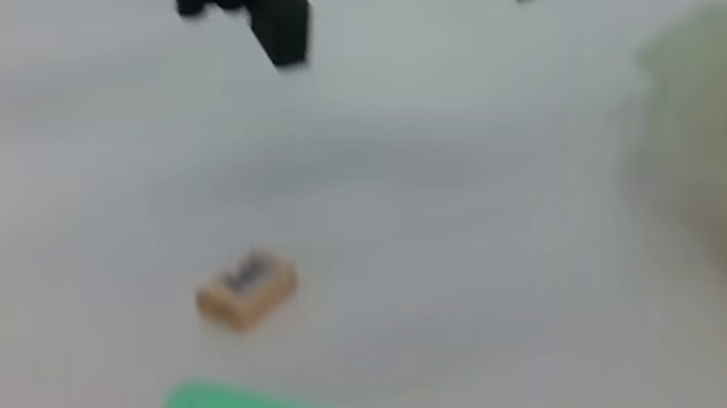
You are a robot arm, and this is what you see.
Query: Length of the eraser? Report lengths in cm. Answer in JSON.
Result: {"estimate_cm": 3.4}
Query: Depth of the eraser from the viewer? Report lengths in cm. Answer in JSON.
Result: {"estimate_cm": 43.7}
Query: Looking at the eraser, how wide is it? Report lengths in cm. Answer in JSON.
Result: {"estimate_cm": 2.2}
